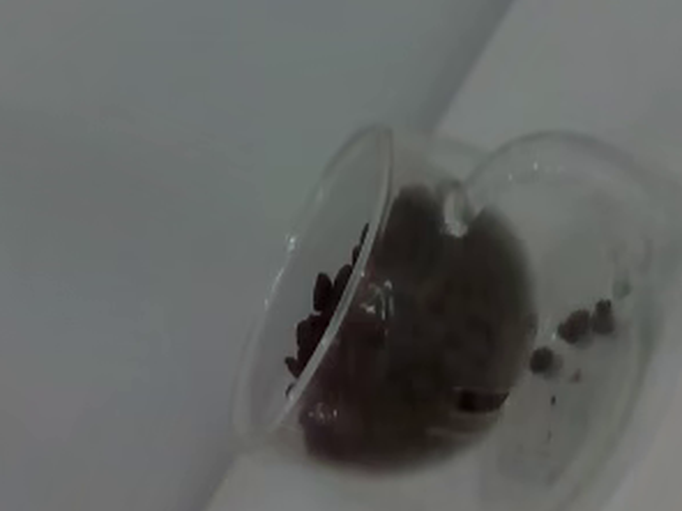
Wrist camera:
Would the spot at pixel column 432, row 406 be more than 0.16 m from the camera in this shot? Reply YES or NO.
YES
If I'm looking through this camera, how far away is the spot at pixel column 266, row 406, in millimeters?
It's roughly 351 mm from the lens.
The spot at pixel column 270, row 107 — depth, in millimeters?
Depth: 611 mm.
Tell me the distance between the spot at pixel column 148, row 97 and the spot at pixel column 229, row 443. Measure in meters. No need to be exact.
My estimate is 0.18 m.
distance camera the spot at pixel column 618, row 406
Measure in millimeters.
About 325 mm.
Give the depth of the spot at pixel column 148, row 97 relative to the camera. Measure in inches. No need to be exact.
About 24 in from the camera.
